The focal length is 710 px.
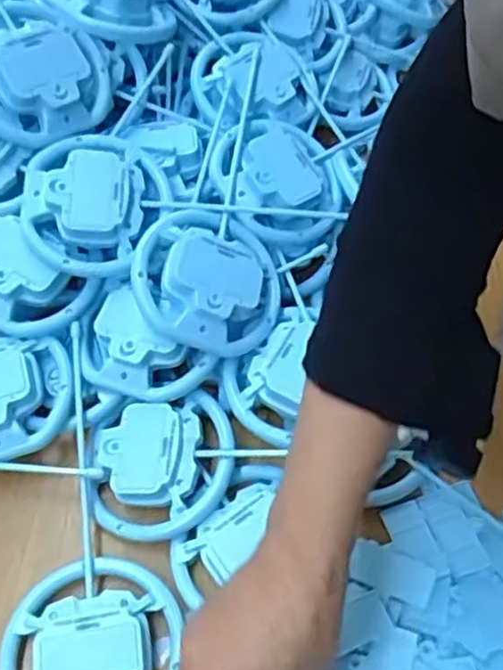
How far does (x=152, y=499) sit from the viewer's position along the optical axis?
1.487 feet

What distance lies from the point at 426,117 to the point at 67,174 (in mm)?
246

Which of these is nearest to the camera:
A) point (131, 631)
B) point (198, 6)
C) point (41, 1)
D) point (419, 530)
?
point (131, 631)

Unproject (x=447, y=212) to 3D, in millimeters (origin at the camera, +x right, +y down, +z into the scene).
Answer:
(101, -63, 359)

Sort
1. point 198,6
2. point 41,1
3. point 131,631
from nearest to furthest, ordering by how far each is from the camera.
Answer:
point 131,631
point 41,1
point 198,6

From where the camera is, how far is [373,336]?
37.1 centimetres

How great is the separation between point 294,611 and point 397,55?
55.4 cm

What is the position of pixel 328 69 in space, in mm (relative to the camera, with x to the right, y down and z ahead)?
(69, -236, 616)

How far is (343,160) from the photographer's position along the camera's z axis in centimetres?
55.1

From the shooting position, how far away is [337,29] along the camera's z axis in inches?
24.55

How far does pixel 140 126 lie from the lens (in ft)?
1.765

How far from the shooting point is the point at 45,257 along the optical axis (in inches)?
18.81

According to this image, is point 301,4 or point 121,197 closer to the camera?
point 121,197

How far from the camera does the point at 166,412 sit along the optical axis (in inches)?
18.43

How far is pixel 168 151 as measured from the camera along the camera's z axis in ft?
1.713

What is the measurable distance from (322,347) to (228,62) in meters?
0.301

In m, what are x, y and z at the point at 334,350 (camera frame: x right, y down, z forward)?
(0.044, 0.008, 0.373)

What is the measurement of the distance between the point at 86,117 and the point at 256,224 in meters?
0.144

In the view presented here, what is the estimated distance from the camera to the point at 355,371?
37.1cm

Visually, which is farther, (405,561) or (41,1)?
(41,1)

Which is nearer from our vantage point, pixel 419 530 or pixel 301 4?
pixel 419 530

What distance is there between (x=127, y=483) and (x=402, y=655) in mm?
192

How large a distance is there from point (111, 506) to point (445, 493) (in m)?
0.221
